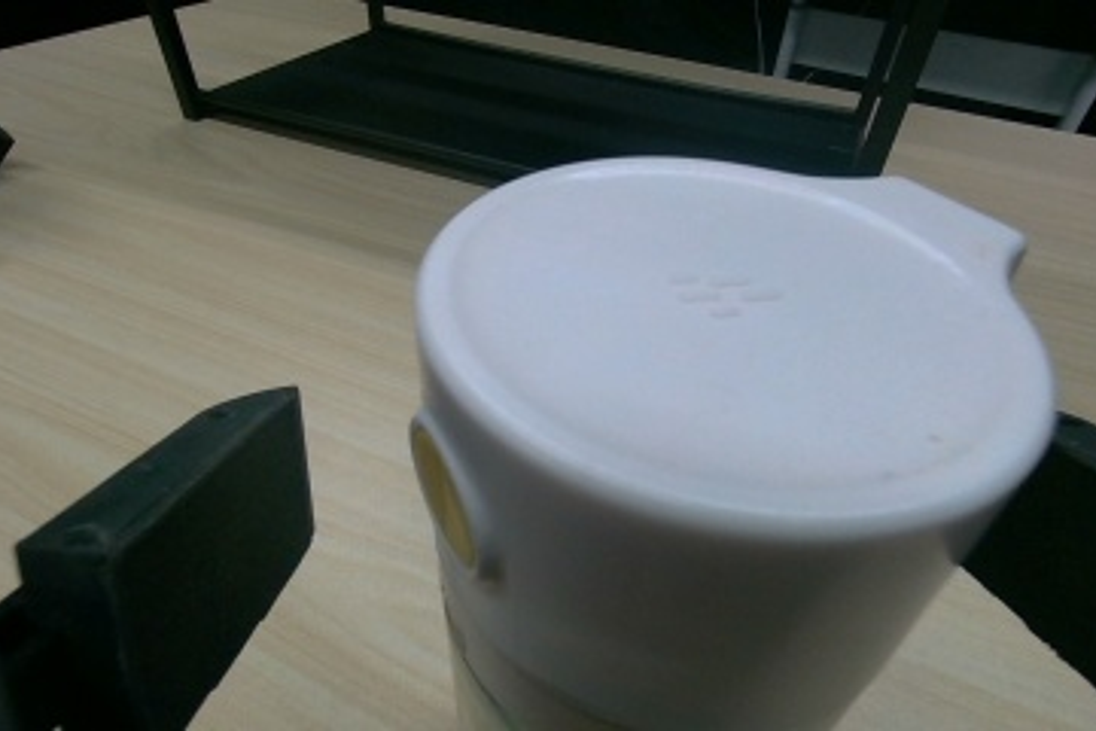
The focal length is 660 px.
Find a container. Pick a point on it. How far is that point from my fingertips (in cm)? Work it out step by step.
Where the fingertips would meet: pixel (617, 403), depth ≈ 11.2 cm
Container: pixel (713, 379), depth ≈ 5.7 cm
Forward = object depth - fingertip depth = 5.7 - 11.2 = -5.5 cm
Right of the fingertips ≈ 0.4 cm
Down from the fingertips ≈ -0.5 cm
Distance = √(forward² + right² + down²) = √((-5.5)² + 0.4² + (-0.5)²) = 5.5 cm
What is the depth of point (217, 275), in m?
0.299
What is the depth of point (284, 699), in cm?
16.4
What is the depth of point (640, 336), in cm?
6.2
